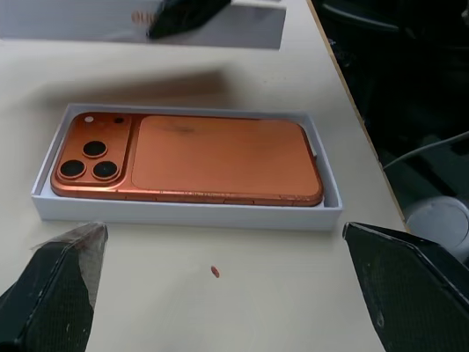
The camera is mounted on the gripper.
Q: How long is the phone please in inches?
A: 6.4 inches
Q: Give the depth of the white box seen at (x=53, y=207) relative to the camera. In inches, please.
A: 8.2 inches
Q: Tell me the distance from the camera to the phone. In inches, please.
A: 8.6 inches
